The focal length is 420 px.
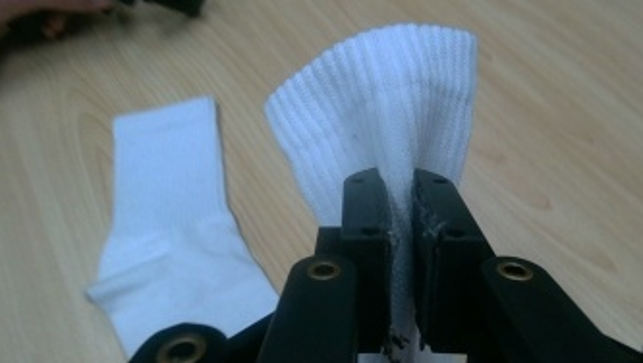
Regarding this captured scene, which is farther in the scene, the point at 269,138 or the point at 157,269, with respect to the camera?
the point at 269,138

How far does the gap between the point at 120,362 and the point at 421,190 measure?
0.701 ft

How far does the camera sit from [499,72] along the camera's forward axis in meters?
0.317

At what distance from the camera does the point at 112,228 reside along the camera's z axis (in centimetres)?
27.1

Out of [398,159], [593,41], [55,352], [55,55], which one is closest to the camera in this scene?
[398,159]

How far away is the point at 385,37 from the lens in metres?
0.113

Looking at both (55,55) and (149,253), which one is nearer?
(149,253)

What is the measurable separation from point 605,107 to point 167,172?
0.315 meters

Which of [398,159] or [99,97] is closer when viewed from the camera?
[398,159]

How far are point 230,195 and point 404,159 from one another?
0.195 metres

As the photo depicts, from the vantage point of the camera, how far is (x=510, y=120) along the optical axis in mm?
293

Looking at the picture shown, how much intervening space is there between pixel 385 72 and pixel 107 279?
21.9 centimetres

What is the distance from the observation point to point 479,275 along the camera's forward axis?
0.070m

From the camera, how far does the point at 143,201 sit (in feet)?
0.911

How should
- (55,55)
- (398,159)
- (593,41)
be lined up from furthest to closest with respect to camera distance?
(55,55) > (593,41) > (398,159)

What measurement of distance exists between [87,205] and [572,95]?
349mm

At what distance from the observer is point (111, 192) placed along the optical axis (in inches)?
11.28

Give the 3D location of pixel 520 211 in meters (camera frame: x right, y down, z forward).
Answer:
(0.127, 0.019, 0.258)

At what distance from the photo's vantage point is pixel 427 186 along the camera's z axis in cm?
9.3

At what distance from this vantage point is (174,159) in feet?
0.960

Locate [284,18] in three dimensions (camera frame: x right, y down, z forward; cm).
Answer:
(-3.1, -13.9, 36.3)

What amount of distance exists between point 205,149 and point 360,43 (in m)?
0.205

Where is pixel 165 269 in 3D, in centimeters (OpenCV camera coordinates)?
(-9.1, 5.2, 25.2)
